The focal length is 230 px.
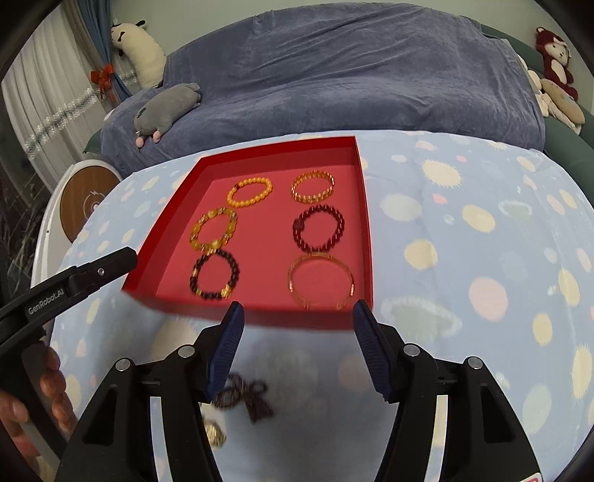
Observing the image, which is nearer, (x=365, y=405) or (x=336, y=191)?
(x=365, y=405)

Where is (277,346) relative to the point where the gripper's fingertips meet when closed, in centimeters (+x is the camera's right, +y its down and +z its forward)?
(-1.8, 4.3, 4.7)

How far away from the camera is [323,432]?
127 millimetres

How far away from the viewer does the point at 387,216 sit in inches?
9.39

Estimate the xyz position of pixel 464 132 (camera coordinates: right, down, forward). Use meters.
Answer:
(0.623, -0.440, 0.607)

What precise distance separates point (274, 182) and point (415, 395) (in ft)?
1.000

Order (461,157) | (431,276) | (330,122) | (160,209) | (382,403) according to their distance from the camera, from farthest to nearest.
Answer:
(330,122) → (160,209) → (461,157) → (431,276) → (382,403)

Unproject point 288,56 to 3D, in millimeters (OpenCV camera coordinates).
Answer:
(-48, -970, 849)

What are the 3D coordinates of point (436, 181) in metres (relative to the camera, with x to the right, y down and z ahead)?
(0.184, -0.092, 0.259)

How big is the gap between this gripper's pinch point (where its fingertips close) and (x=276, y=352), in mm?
68

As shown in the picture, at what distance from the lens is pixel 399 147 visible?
324 mm

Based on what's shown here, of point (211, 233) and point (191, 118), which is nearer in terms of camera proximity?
point (211, 233)

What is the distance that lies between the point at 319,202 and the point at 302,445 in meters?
0.250

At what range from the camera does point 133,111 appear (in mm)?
870

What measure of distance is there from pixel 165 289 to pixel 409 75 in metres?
1.175

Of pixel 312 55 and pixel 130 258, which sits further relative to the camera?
pixel 312 55

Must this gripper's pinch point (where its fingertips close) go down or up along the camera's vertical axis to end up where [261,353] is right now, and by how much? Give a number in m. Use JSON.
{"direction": "down", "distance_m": 0.049}

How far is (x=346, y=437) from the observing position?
0.121 m

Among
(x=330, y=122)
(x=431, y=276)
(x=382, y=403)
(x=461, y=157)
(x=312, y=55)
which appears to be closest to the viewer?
(x=382, y=403)

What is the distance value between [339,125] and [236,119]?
15.66 inches

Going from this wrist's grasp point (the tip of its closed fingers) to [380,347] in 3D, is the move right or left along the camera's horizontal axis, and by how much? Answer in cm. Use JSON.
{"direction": "right", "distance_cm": 3.1}

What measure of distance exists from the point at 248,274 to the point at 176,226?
0.445 ft

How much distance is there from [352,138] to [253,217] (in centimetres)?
16.6

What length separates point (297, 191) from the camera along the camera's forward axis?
0.292 m

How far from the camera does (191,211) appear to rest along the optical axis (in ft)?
1.010

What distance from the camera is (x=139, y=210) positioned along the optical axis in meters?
0.377

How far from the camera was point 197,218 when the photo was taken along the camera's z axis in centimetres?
30.3
